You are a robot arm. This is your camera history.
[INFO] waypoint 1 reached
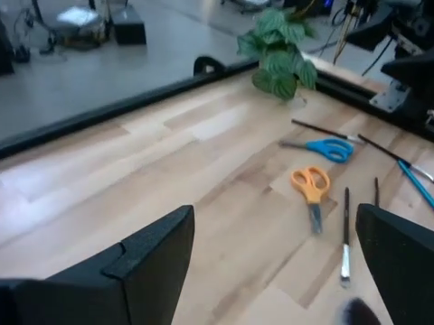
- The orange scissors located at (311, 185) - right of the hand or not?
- yes
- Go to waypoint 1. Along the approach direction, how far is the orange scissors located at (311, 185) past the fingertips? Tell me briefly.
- Something like 27.9 centimeters.
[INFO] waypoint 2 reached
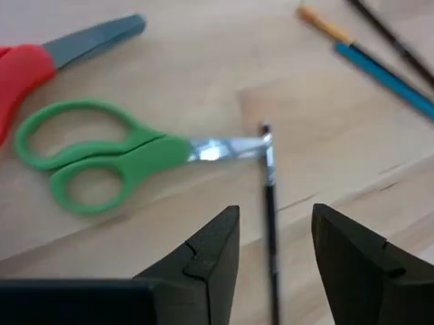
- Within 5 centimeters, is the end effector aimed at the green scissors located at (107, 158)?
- no
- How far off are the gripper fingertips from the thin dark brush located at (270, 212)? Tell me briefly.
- approx 7.4 centimeters
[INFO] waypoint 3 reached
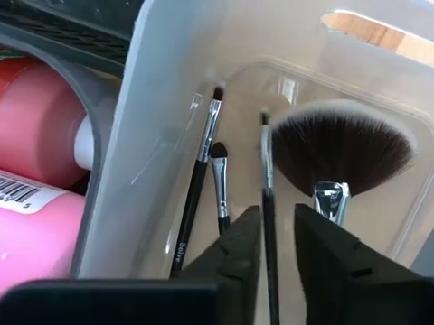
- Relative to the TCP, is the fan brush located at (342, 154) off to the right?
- yes
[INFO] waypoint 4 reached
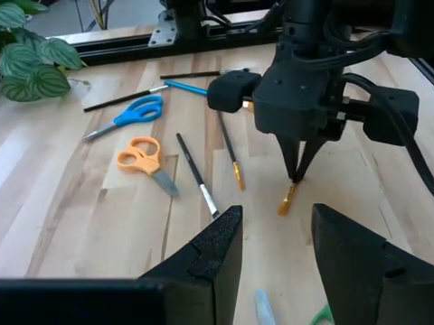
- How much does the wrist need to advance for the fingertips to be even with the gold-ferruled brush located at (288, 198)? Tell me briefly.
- Around 17.6 centimeters forward.
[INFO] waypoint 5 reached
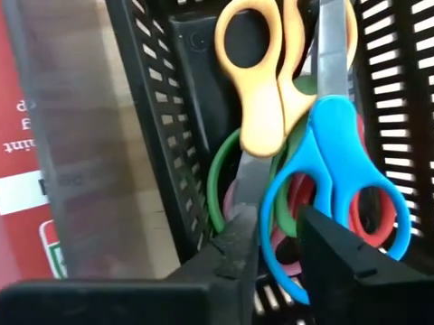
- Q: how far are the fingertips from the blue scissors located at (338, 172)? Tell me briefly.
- I estimate 2.8 centimeters.
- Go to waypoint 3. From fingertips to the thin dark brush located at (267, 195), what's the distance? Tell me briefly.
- Estimated at 4.0 centimeters.
